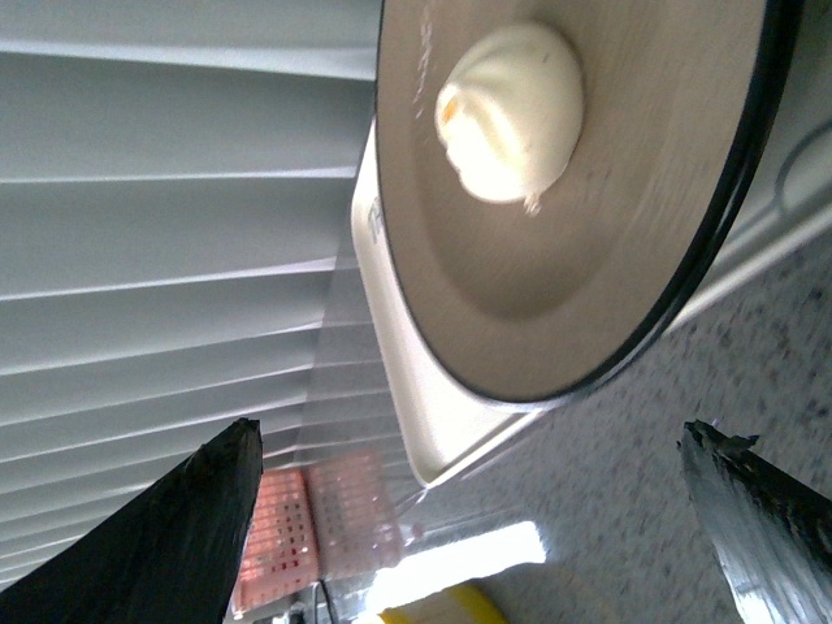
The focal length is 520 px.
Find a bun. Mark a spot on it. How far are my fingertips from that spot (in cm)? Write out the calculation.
Where the fingertips would meet: at (457, 434), depth ≈ 10.0 cm
Bun: at (510, 109), depth ≈ 15.7 cm
Ahead = object depth − fingertip depth = 15.7 − 10.0 = 5.7 cm
Right of the fingertips ≈ 2.1 cm
Down from the fingertips ≈ -8.6 cm
Straight-line distance = √(ahead² + right² + down²) = √(5.7² + 2.1² + (-8.6)²) = 10.5 cm
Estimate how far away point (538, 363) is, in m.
0.16
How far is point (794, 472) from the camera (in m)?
0.14
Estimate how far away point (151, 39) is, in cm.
34.6
